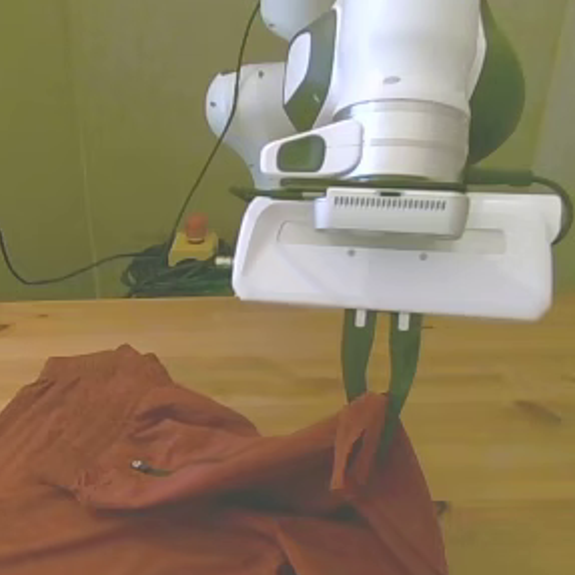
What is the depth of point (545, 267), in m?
0.470
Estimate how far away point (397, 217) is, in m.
0.494
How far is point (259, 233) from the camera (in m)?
0.515
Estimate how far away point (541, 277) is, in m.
0.470
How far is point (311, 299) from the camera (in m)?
0.509
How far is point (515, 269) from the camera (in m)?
0.475
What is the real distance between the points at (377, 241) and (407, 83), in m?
0.096
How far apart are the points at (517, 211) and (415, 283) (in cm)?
7.3
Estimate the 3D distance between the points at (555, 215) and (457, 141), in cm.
7.7
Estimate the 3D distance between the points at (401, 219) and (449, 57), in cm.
10.0
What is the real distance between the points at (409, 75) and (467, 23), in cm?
5.0
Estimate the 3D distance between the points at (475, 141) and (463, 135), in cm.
10.8
